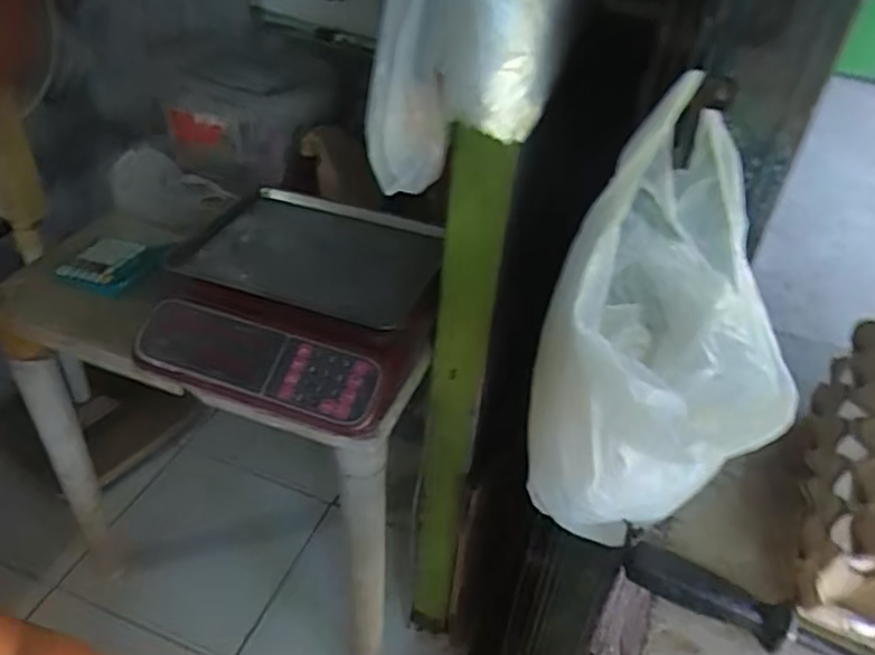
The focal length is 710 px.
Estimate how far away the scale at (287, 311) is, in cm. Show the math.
Opposite edges: (169, 259), (429, 343)
True span ~ 35.9 cm
Apparent span = sqrt((429 - 169)**2 + (343 - 259)**2) = 273 px
Distance = focal length * true span / apparent span = 710 * 35.9 / 273 = 93.4 cm
